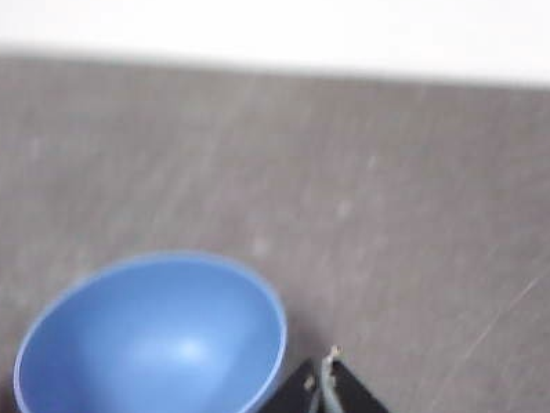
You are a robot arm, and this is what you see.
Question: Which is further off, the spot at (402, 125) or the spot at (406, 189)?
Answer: The spot at (402, 125).

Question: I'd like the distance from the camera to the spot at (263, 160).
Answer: 633 millimeters.

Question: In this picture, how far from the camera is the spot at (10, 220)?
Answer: 570 millimeters.

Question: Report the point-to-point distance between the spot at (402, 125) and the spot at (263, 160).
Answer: 163 millimeters.

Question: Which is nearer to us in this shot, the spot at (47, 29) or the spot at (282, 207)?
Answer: The spot at (282, 207).

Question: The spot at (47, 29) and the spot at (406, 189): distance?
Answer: 535 millimeters.

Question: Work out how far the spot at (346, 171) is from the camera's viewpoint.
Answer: 610 millimeters.

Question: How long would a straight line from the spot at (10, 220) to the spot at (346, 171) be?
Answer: 308 millimeters.

